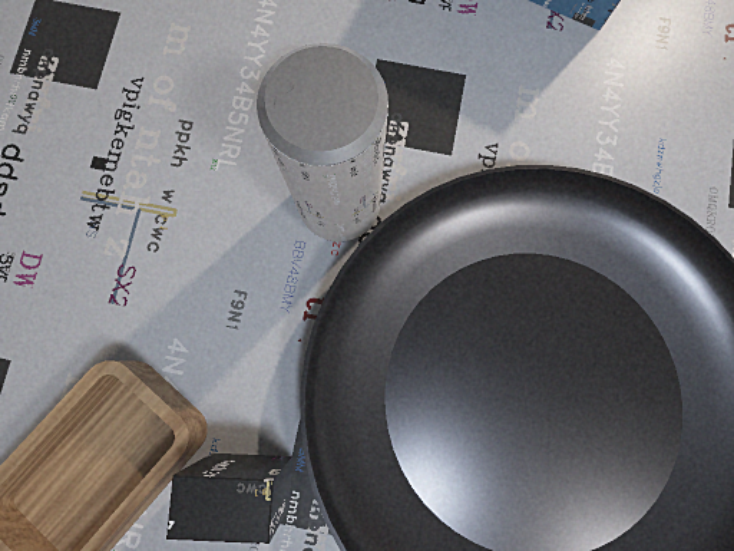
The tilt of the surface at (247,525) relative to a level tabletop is 0°.
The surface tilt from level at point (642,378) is 0°.
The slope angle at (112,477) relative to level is 0°.
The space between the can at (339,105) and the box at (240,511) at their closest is 13 centimetres.
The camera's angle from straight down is 10°.
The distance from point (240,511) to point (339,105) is 19 centimetres.
